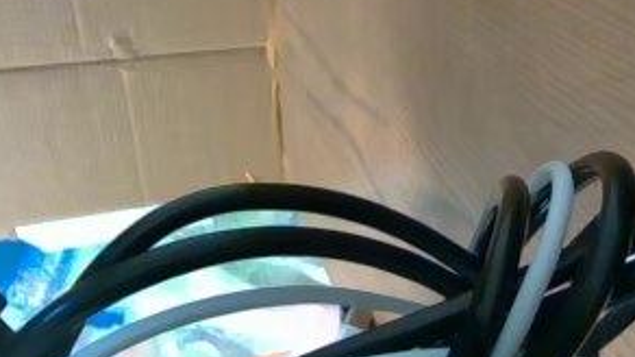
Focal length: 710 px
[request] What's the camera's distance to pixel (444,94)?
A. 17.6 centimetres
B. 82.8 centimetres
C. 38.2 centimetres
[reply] C. 38.2 centimetres
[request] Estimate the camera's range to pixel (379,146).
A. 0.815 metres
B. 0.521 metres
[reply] B. 0.521 metres
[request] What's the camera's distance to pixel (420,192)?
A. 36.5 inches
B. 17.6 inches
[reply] B. 17.6 inches
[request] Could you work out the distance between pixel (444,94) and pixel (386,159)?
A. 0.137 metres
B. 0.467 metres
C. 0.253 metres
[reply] A. 0.137 metres
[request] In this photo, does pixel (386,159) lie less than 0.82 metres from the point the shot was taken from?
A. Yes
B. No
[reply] A. Yes
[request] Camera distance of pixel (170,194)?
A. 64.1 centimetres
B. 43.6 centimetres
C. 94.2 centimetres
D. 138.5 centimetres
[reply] C. 94.2 centimetres
